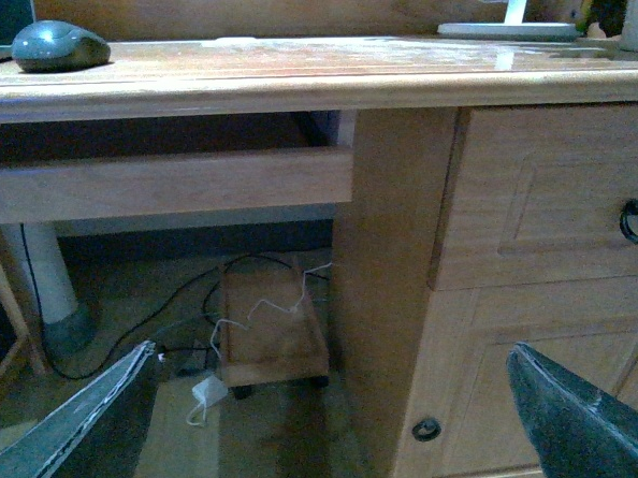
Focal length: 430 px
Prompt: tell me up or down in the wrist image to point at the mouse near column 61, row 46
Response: The answer is up.

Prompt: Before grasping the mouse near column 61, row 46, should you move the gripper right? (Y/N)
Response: N

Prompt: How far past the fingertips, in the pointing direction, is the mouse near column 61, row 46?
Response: 34.4 centimetres in the pointing direction.

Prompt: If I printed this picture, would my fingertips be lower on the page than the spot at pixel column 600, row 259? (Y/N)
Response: Y.

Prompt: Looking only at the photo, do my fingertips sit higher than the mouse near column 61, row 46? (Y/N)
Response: N.

